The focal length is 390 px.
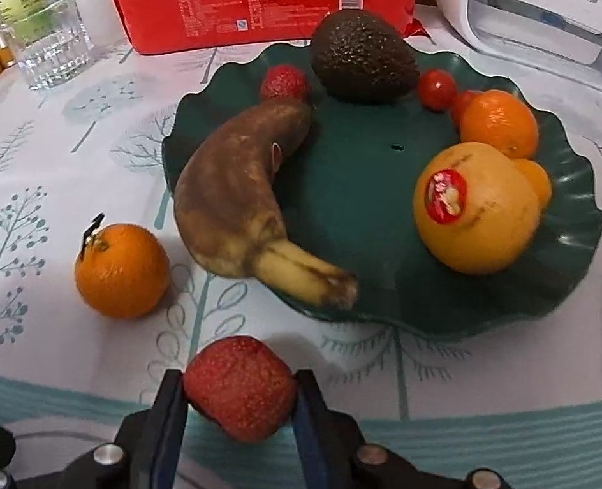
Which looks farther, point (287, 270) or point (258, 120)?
point (258, 120)

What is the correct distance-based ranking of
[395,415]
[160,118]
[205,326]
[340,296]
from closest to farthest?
[340,296]
[395,415]
[205,326]
[160,118]

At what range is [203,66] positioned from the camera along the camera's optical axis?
307mm

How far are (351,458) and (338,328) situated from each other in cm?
7.5

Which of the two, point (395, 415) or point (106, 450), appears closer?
point (106, 450)

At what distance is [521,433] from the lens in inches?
4.77

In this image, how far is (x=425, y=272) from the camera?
158 millimetres

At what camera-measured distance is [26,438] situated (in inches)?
4.52

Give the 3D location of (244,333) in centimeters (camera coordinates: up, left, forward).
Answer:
(-3.5, 2.2, 15.0)

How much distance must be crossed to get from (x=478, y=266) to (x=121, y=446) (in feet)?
0.428

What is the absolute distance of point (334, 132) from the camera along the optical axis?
0.731 ft

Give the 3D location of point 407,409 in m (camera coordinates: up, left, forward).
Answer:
(-0.059, -0.041, 0.130)

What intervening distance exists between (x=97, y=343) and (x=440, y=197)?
0.149m

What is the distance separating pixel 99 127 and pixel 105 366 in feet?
0.634

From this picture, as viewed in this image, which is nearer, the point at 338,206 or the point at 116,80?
the point at 338,206

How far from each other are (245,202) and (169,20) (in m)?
0.287

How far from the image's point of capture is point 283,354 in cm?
14.4

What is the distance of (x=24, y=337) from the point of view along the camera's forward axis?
14.5 cm

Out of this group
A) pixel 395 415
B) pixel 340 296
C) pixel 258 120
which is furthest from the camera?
pixel 258 120

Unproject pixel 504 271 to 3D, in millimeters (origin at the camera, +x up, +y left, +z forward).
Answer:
(-9, -87, 150)

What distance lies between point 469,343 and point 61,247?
203mm

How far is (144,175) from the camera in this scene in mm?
214

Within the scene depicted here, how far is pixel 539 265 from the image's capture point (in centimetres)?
14.6
